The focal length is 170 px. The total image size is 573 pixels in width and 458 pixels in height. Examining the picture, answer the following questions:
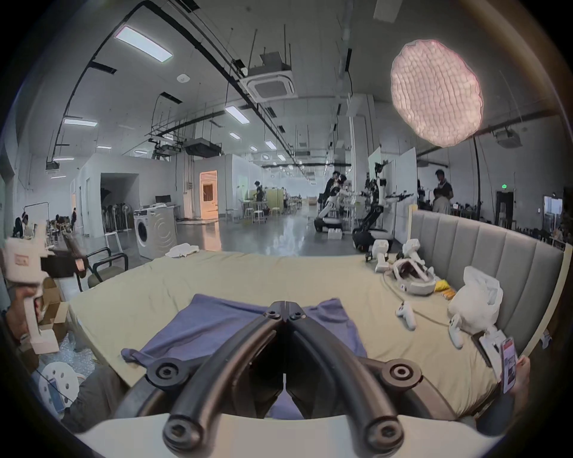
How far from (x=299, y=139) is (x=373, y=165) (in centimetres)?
497.4

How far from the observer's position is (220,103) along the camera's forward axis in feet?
16.97

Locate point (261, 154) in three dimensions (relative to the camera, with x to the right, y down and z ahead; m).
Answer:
(-1.182, -3.559, 7.537)

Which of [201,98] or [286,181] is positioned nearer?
[201,98]

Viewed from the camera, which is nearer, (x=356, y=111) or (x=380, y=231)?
(x=380, y=231)

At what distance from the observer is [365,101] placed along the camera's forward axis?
15.856 feet

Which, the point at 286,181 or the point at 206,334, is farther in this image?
the point at 286,181

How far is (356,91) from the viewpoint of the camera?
4609mm

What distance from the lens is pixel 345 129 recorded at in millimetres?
6188

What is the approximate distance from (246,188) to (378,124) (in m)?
6.57

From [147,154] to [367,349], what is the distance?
9.36m

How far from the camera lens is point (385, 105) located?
505.6 centimetres

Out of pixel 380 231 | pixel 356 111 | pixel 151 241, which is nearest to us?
pixel 151 241

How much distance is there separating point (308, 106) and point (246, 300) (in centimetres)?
770.8

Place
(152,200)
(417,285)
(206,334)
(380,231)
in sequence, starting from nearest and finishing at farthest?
(206,334) < (417,285) < (380,231) < (152,200)

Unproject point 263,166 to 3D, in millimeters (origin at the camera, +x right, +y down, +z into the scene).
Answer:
(-1123, -2985, 7674)

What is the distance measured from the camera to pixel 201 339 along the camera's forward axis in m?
0.41

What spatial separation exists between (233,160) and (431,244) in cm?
745.6

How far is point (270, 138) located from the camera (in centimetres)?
717.0

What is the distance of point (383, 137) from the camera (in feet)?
18.61

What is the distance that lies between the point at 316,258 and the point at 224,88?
6487 mm

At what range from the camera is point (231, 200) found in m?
7.06

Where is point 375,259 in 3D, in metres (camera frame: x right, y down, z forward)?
(0.582, 0.200, 1.006)
